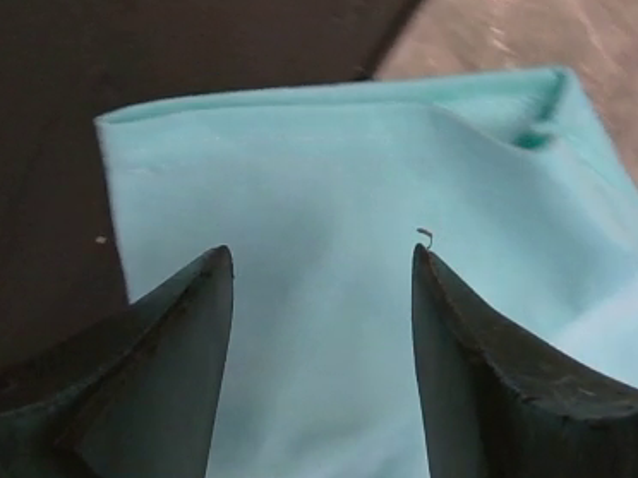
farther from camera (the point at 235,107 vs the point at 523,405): point at 235,107
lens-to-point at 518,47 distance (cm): 18.7
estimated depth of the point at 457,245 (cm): 21.0
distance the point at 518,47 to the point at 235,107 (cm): 8.3
